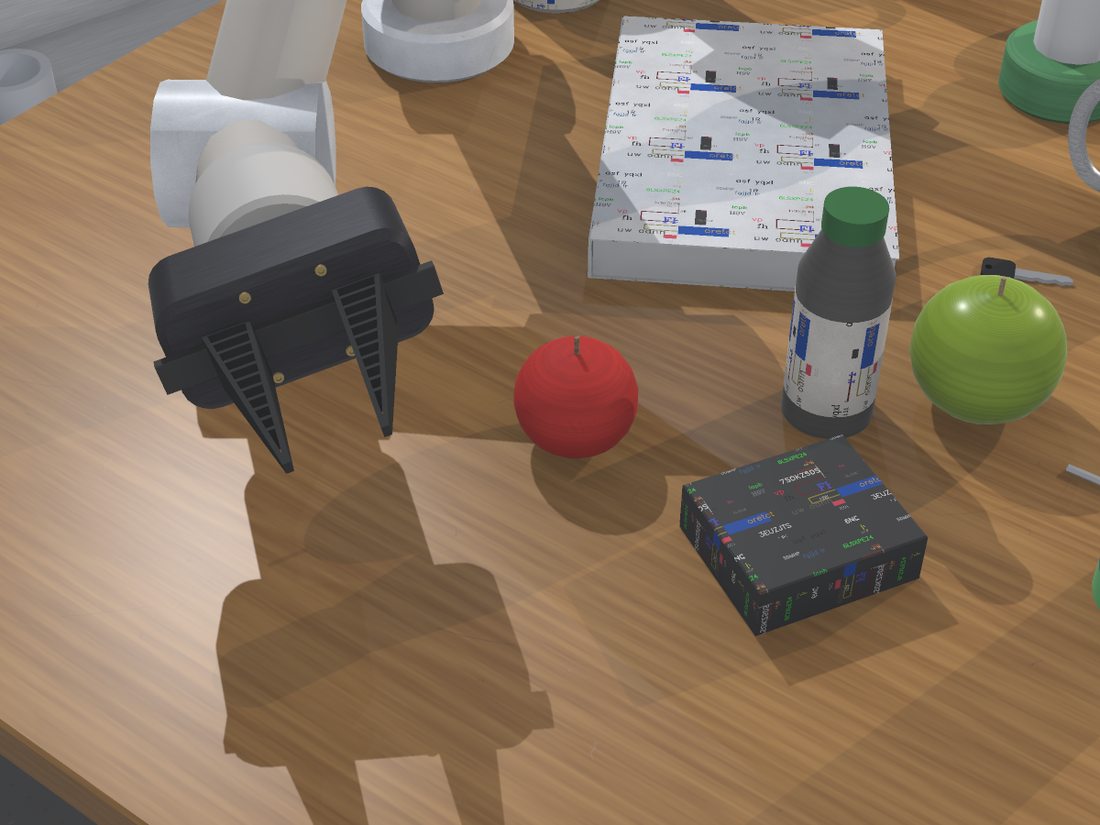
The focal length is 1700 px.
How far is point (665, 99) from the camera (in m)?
1.038
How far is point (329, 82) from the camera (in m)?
1.105
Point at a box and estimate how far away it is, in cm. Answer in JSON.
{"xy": [801, 533], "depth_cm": 76.3}
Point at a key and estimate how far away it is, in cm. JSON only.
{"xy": [1020, 273], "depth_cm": 94.8}
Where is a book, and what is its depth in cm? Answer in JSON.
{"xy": [734, 148], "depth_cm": 99.8}
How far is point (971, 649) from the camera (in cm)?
75.1
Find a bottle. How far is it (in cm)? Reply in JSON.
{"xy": [840, 318], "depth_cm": 80.0}
